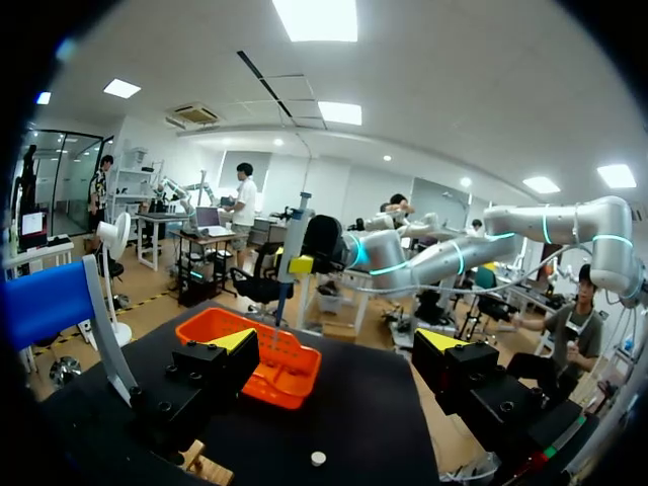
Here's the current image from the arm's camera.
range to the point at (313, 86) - 1.99 m.
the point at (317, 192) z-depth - 5.05 m.
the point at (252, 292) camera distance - 1.64 m.
